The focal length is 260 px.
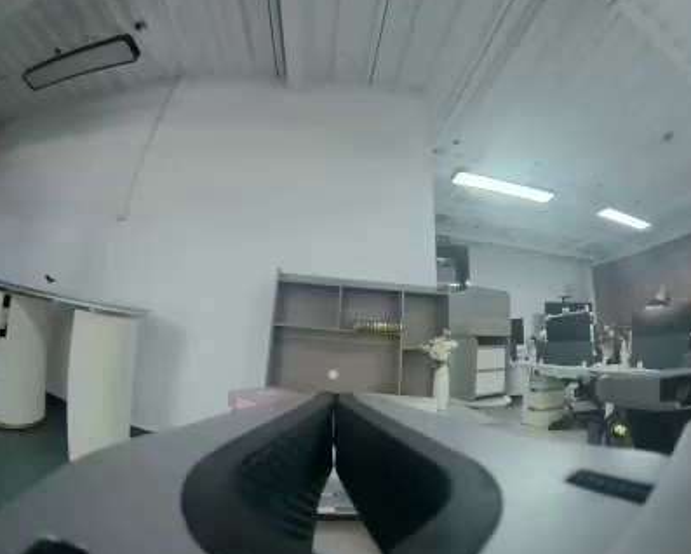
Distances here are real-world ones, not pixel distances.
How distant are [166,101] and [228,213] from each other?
1220mm

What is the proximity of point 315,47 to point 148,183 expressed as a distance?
1.48 meters

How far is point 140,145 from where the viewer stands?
56.86 inches

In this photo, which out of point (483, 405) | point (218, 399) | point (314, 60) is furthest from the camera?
point (314, 60)

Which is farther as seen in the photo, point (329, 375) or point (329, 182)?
point (329, 182)

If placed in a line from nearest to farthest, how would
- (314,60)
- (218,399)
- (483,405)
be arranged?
(218,399) → (483,405) → (314,60)

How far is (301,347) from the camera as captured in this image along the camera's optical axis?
4.250 ft

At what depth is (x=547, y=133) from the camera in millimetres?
2000

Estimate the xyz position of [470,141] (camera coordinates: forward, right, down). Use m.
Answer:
(2.291, 1.245, -1.315)

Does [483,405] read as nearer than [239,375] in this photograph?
No

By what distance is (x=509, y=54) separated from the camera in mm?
1365

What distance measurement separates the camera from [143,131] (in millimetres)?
1470

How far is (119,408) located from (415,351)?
1430 millimetres

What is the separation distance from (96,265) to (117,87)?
1.72 metres

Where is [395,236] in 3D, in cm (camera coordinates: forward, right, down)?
(149.3, 29.2, -23.5)

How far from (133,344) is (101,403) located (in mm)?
295

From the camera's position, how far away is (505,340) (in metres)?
1.60

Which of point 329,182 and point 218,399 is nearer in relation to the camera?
point 218,399

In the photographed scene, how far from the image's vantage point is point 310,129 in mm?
1590

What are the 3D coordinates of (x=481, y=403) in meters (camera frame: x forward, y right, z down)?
(1.412, 0.816, 0.757)

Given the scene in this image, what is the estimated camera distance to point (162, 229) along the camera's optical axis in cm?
134.9

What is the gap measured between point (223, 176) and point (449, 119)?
6.401 feet

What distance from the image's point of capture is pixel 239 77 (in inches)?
64.80
